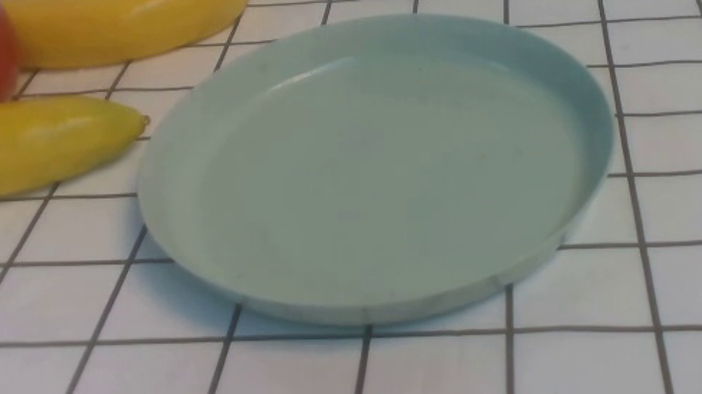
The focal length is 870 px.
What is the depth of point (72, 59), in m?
0.451
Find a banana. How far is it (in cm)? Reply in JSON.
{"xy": [141, 17], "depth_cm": 44.5}
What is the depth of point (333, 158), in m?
0.378
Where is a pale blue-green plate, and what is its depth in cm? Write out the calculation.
Location: (384, 168)
Edge pixels: (143, 213), (612, 128)
Apparent size = √((612 − 143)² + (213 − 128)²) = 477 px
Physical size ≈ 18.8 cm
Distance = focal length × physical size / apparent size = 870 × 18.8 / 477 = 34.3 cm
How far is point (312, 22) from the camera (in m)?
0.481
